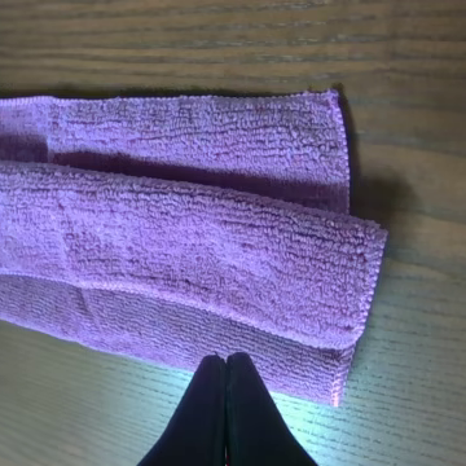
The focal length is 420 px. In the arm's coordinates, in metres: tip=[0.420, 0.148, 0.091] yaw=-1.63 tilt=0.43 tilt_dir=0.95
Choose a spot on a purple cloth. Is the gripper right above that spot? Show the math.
Purple cloth: pixel (133, 224)
Spot straight below the gripper: (287, 289)
Gap right in the picture ~ -0.069 m
Gap up in the picture ~ 0.019 m
Picture right, in the arm's axes = (cos(yaw), sin(yaw)) = (cos(-1.63), sin(-1.63)) = (-0.059, -0.998)
Picture up, in the arm's axes = (-sin(yaw), cos(yaw)) = (0.998, -0.059)
Move = gap right * picture right + gap up * picture up = -0.069 * (-0.059, -0.998) + 0.019 * (0.998, -0.059) = (0.023, 0.068) m
New position = tip + move = (0.420, 0.148) + (0.023, 0.068) = (0.443, 0.216) m
Distance to move = sqrt(0.023**2 + 0.068**2) = 0.072 m
Lined up (within 0.02 m)? 0.072 >= 0.02, so no
